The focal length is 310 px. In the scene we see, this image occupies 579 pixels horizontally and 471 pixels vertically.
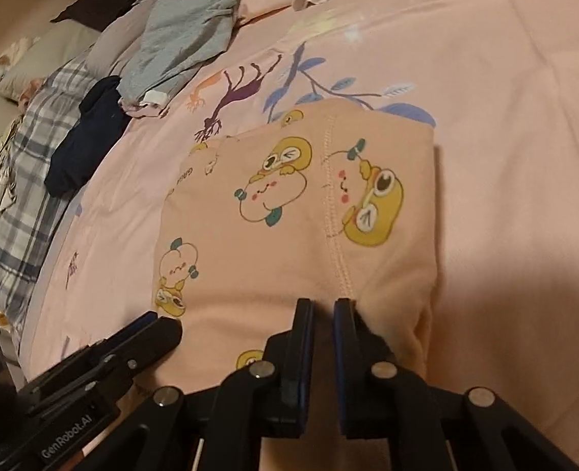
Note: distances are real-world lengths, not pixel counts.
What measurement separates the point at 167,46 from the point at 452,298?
60.2 centimetres

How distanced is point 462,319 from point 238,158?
0.146 m

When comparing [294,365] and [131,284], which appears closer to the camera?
[294,365]

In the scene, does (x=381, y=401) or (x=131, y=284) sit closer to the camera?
(x=381, y=401)

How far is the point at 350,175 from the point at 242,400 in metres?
0.097

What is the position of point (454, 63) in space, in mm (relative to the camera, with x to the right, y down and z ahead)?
(104, -113, 158)

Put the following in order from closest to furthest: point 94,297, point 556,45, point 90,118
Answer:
point 556,45 → point 94,297 → point 90,118

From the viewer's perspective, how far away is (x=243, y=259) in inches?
5.63

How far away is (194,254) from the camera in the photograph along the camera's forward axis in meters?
0.166

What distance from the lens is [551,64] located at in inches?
4.50

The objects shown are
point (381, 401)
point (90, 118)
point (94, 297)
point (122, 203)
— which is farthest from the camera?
point (90, 118)

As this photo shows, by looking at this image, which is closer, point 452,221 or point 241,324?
point 452,221

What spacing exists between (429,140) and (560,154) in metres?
0.066

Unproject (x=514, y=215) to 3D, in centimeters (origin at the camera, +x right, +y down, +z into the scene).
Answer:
(9.1, -0.8, 10.3)

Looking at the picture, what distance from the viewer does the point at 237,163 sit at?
0.587ft

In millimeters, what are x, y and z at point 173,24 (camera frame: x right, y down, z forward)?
(-241, -402, 475)

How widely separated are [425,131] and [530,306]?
84mm

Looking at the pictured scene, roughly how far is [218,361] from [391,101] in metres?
0.177

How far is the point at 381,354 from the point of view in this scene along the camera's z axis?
0.083 meters

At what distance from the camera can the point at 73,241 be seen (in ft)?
1.495

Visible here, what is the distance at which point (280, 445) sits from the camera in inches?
3.91

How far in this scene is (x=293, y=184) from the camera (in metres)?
0.142

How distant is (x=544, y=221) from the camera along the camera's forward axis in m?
0.093
